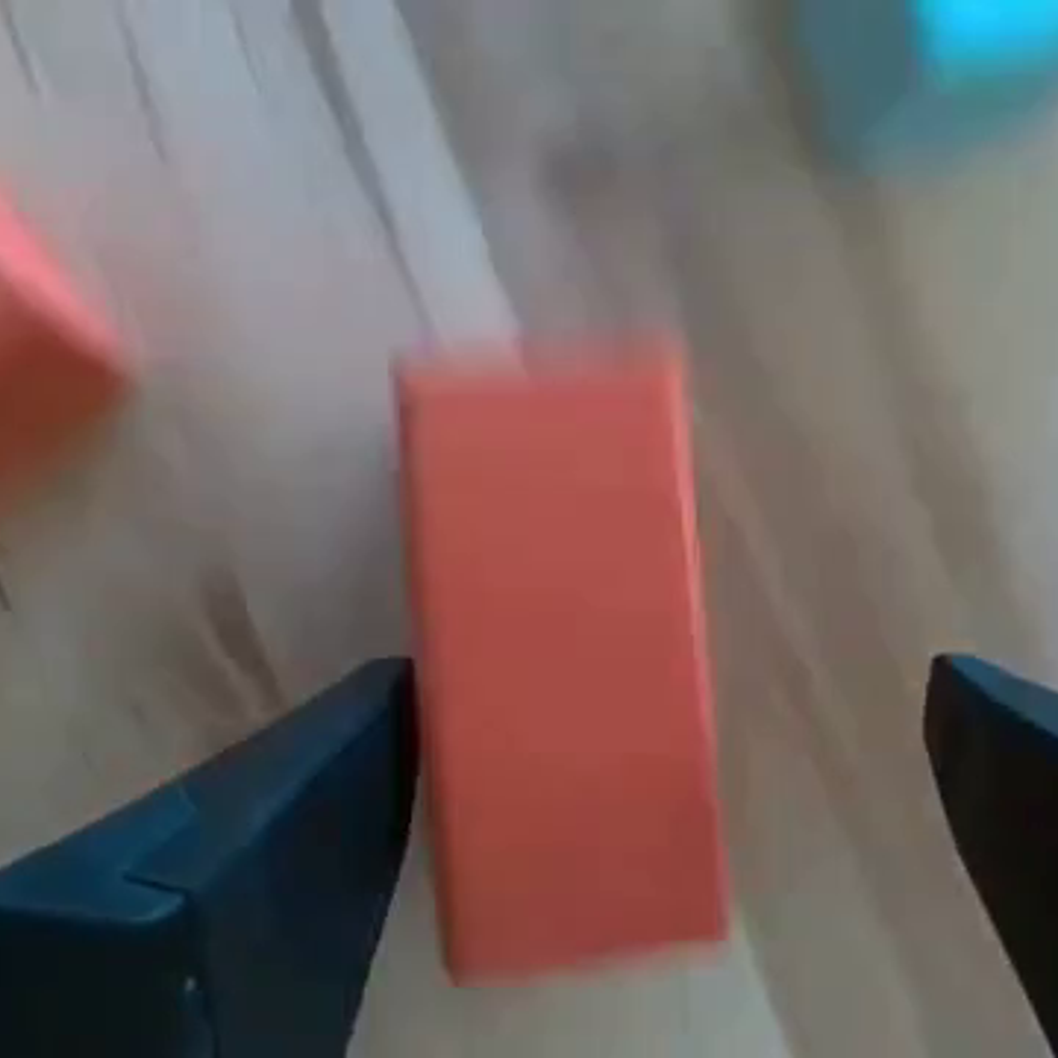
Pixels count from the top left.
Determine whether the red block seen at (553, 553) is narrower than 0.01 meters.

no

Estimate the camera's range to the small teal cube. Give it in m. A rough figure will do.

0.10 meters

Please estimate the real-world length of the red block seen at (553, 553), taking its longest visible dimension. Give it in m. A rough figure will do.

0.06 meters

Along the viewing direction, how far away is the red block seen at (553, 553), in m? A rough figure will do.

0.09 meters

